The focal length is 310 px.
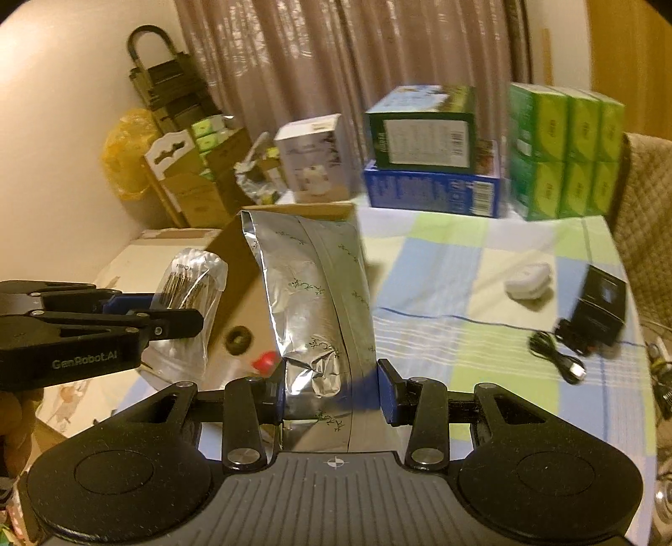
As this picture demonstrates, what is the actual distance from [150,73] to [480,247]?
6.406 ft

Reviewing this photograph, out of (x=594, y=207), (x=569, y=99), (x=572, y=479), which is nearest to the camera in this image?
(x=572, y=479)

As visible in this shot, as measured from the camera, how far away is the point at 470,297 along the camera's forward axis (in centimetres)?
44.4

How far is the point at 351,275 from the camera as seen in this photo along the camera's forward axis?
0.141 metres

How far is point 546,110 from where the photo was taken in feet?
1.237

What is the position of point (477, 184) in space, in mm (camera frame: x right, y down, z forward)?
(267, -199, 524)

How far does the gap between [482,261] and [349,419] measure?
45.7 cm

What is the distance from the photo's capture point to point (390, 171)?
1.922 feet

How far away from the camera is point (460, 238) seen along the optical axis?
1.773ft

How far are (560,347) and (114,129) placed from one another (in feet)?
6.254

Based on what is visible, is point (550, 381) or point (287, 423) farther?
point (550, 381)

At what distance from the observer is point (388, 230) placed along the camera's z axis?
600 mm

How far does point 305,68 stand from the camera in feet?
4.423

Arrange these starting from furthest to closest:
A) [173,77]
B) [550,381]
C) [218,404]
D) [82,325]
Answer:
[173,77] → [550,381] → [82,325] → [218,404]

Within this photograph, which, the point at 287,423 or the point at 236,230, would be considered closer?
the point at 287,423

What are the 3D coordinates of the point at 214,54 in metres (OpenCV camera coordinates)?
(-0.741, -1.453, 1.427)

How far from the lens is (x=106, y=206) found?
1324mm

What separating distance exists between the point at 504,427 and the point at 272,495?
0.054 m

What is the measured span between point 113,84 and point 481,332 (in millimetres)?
1992

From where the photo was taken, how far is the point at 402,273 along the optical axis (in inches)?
20.10

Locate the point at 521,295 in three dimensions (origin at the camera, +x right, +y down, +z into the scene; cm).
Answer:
(26.8, 0.8, 39.4)

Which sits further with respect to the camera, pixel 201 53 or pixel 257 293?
pixel 201 53

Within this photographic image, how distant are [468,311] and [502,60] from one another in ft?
4.102
